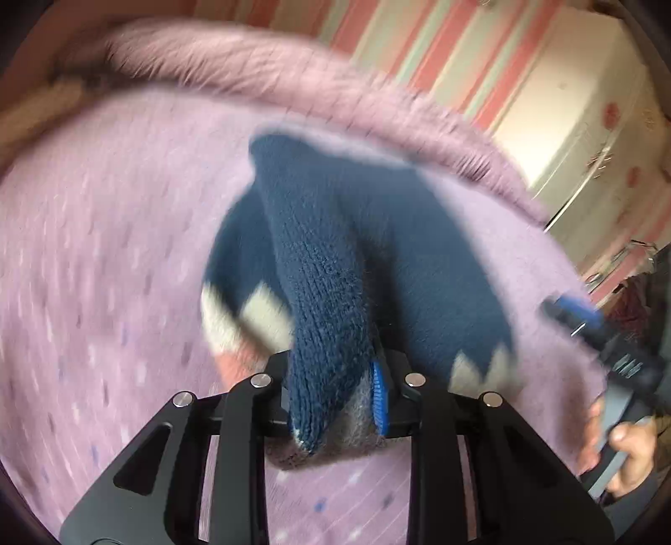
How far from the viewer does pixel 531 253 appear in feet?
1.99

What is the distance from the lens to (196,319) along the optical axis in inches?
7.02

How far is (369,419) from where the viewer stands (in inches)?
3.14

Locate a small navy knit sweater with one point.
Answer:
[318,251]

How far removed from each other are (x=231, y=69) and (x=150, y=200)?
0.47 m

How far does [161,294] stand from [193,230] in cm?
8.7

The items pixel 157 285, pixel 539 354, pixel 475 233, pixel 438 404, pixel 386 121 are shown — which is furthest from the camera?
pixel 386 121

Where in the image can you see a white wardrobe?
(565,125)

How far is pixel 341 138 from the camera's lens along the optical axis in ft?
1.87

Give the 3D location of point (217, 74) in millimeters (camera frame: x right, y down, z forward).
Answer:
(-290, -479, 457)

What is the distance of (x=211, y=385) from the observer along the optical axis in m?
0.15

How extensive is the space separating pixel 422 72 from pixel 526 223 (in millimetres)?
1102

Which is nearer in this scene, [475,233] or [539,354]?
[539,354]

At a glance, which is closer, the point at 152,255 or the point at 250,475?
the point at 250,475

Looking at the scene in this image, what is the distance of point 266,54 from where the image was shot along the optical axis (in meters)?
0.49

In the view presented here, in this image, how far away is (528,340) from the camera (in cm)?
31.8

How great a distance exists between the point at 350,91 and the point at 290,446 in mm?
725

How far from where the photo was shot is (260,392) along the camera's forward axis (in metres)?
0.07

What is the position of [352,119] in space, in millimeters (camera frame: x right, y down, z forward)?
(42, -376, 575)
